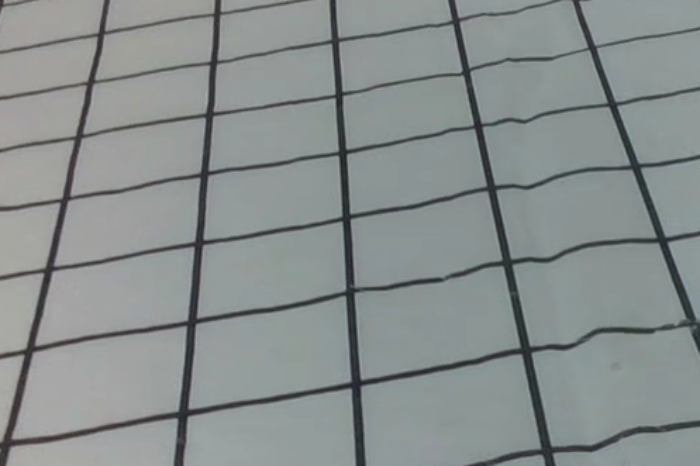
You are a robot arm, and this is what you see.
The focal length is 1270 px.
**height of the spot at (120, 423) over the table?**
around 0.0 centimetres

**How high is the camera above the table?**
around 23.6 centimetres

